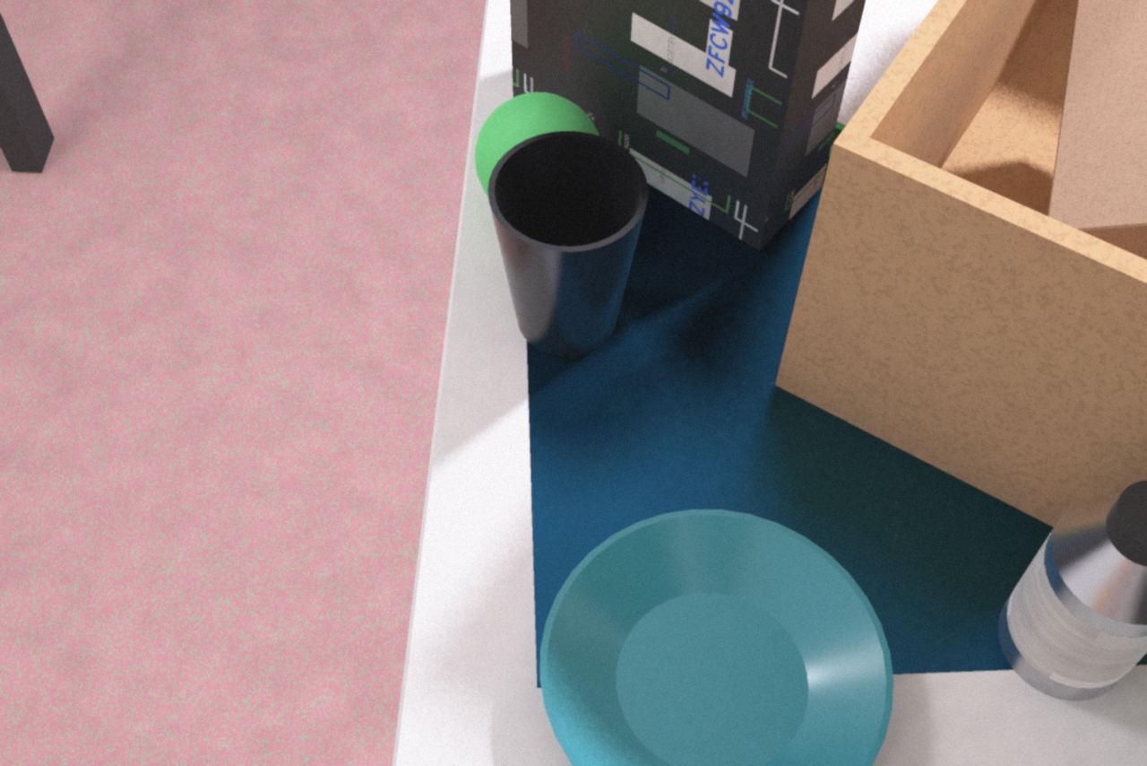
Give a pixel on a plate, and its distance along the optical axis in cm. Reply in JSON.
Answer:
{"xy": [714, 650], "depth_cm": 59.3}

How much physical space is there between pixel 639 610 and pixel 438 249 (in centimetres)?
138.1

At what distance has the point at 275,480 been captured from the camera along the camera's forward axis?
5.653ft

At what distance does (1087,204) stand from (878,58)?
10.89 inches

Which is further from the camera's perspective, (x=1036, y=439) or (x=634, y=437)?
(x=634, y=437)

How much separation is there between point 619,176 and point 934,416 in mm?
182

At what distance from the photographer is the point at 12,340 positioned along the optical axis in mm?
1838

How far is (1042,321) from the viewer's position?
0.541 m

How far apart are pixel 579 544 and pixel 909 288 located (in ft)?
0.613

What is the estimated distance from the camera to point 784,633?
23.52 inches

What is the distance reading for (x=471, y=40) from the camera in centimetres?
217.2

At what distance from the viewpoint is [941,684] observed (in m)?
0.590

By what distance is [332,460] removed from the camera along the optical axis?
174.0 centimetres

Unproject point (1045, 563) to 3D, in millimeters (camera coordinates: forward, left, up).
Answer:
(545, -188, -72)

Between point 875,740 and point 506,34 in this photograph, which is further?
point 506,34

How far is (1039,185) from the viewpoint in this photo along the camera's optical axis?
2.449 ft

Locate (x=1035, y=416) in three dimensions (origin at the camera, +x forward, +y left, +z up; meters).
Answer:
(0.584, -0.198, -0.014)

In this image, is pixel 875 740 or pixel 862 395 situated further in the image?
pixel 862 395
